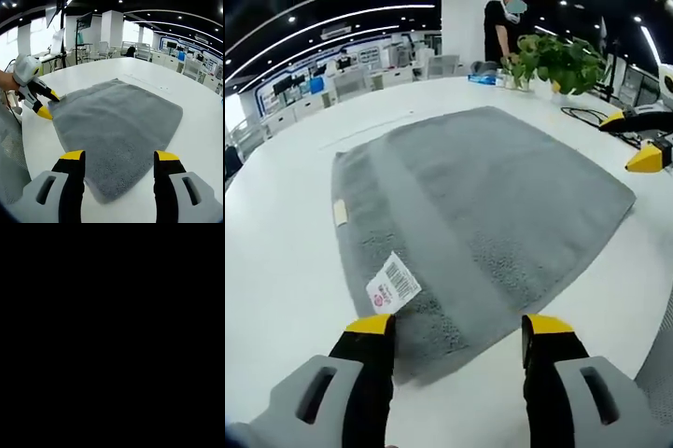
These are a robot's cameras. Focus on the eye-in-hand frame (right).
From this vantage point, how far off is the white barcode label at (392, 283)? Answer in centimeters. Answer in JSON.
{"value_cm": 13.8}
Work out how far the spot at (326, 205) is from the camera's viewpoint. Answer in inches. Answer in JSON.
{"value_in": 8.6}
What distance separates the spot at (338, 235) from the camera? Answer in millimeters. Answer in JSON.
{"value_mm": 186}
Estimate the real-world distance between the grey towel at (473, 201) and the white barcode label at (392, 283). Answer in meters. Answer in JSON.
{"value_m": 0.115}
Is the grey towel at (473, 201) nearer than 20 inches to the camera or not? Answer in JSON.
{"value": true}
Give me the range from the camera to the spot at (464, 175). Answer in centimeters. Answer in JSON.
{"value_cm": 23.1}
